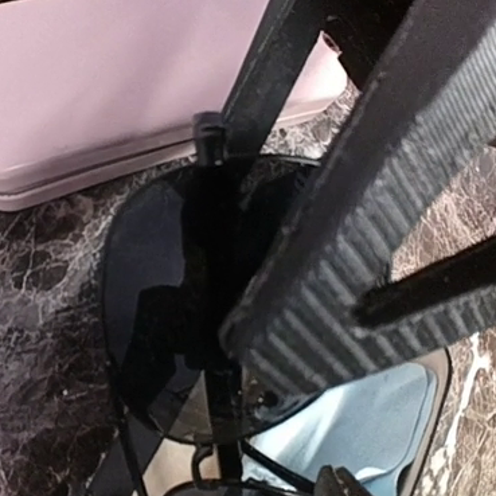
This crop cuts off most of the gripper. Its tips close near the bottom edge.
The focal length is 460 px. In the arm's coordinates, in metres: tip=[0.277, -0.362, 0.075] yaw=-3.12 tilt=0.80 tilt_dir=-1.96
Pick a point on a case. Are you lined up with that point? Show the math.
Case: pixel (75, 92)
Going straight down, the gripper lands at: (139, 456)
Error right in the image: about -0.032 m
Error up in the image: about 0.116 m
Image right, in the arm's axes = (cos(yaw), sin(yaw)) = (cos(-3.12), sin(-3.12)) = (-1.000, -0.022)
Image up, in the arm's axes = (-sin(yaw), cos(yaw)) = (0.022, -1.000)
Move = error right * image right + error up * image up = -0.032 * (-1.000, -0.022) + 0.116 * (0.022, -1.000) = (0.035, -0.115) m
Target = tip + move = (0.277, -0.362) + (0.035, -0.115) = (0.312, -0.477) m
Length of the move = sqrt(0.035^2 + (-0.115)^2) = 0.120 m
Lined up (within 0.02 m)? 0.120 >= 0.02, so no
